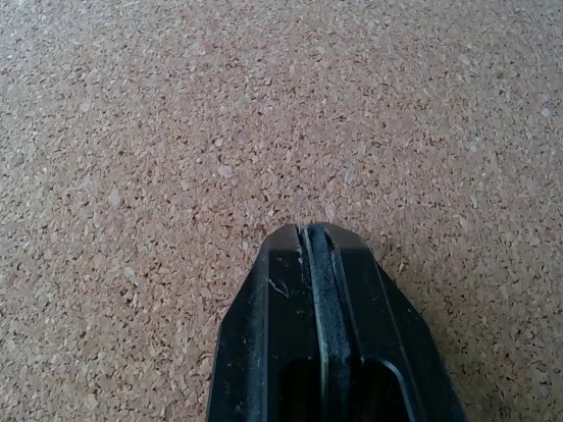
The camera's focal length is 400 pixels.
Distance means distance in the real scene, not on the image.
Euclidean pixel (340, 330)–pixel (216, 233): 5.5 centimeters
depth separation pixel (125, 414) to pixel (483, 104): 3.4 centimeters
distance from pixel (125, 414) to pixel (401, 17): 15.0 centimeters
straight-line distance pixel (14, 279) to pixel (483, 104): 14.6 centimeters
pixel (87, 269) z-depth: 10.7 centimeters
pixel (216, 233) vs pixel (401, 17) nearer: pixel (216, 233)
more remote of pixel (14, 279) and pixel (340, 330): pixel (14, 279)
